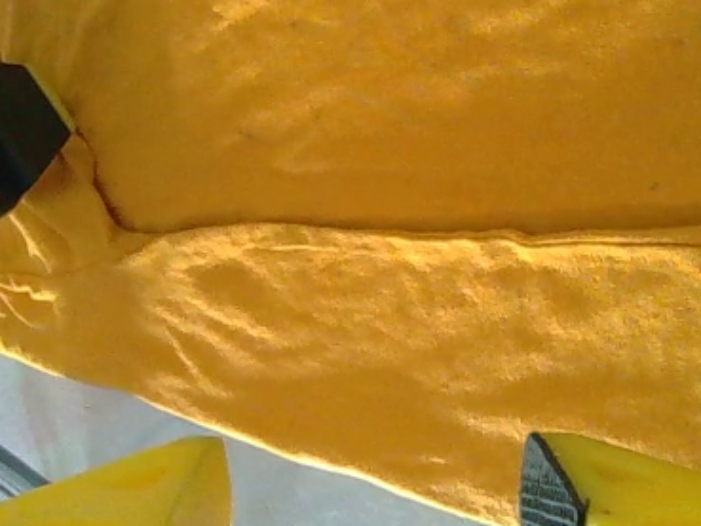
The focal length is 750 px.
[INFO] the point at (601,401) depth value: 211mm
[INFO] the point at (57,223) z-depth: 376mm
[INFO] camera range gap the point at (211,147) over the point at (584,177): 97mm
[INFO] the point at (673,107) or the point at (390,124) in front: the point at (673,107)
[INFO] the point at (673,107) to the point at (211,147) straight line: 175mm
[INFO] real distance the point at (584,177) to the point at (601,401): 65mm
